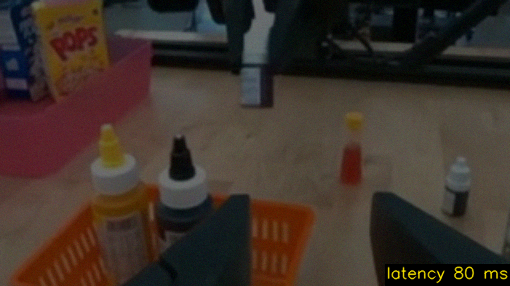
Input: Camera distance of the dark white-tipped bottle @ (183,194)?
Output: 29.0 cm.
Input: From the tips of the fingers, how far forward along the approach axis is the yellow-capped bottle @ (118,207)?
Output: 17.5 cm.
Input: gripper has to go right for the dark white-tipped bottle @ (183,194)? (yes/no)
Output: No.
